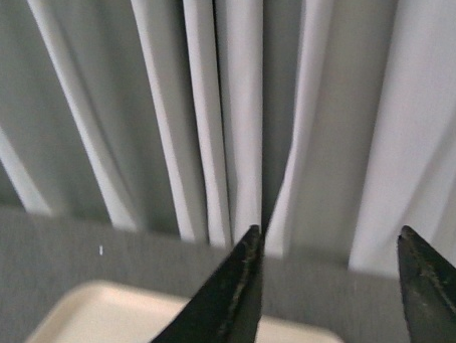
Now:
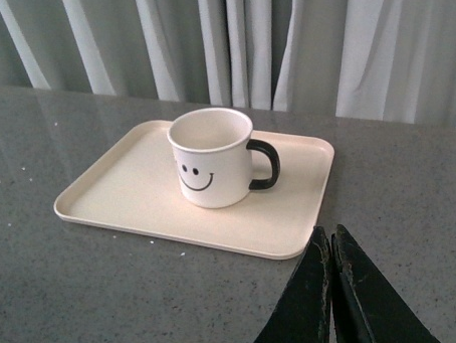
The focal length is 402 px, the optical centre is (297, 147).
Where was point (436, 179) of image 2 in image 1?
out of view
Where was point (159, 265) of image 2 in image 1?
out of view
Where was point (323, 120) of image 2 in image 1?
[334, 278]
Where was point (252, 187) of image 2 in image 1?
out of view
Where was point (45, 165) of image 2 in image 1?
out of view
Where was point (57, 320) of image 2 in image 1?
out of view
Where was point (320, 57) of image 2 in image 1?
[331, 196]
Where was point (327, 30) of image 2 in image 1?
[342, 165]
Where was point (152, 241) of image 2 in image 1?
out of view
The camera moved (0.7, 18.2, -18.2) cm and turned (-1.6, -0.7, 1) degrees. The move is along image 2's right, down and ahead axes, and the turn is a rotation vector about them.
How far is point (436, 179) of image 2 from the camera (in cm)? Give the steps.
Match in image 1: out of view, so can't triangulate
Depth by eye: about 52.0 cm
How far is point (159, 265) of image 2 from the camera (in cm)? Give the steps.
Match in image 1: out of view, so can't triangulate
Depth by eye: about 40.0 cm
